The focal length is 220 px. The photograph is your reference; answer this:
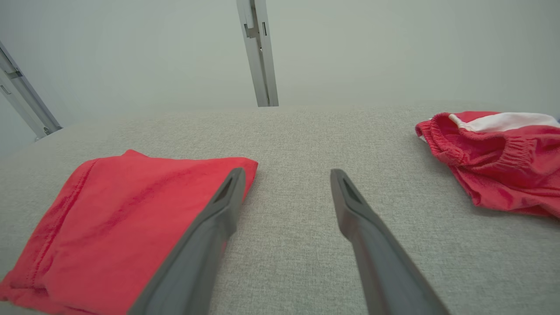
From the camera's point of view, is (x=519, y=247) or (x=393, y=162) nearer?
(x=519, y=247)

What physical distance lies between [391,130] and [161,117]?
0.450m

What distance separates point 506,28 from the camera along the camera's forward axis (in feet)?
1.758

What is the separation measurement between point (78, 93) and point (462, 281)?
1.228m

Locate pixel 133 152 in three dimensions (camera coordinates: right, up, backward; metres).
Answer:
(-0.206, 0.007, -0.300)

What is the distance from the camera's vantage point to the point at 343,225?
0.087 meters

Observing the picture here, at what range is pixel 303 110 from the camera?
1.328 ft

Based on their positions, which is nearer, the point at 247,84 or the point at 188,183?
the point at 188,183

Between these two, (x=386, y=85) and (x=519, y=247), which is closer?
(x=519, y=247)

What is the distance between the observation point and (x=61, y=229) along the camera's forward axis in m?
0.191

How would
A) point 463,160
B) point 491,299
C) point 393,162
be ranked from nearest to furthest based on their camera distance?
1. point 491,299
2. point 463,160
3. point 393,162

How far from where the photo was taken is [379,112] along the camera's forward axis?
0.365 m

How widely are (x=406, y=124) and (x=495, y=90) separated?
575mm

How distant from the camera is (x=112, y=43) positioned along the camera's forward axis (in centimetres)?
70.5

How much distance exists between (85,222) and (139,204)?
0.049 meters

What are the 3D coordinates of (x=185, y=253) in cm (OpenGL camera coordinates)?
(-2.8, -2.9, -6.4)

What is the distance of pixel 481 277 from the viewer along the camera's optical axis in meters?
0.150

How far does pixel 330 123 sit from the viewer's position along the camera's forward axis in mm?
343

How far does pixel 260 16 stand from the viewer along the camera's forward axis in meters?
0.614

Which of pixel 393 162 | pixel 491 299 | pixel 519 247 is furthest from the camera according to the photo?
pixel 393 162

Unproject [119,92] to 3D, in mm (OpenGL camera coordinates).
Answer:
(-617, 249, -815)

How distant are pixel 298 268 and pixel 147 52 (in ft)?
2.727

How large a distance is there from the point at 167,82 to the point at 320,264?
0.814 m
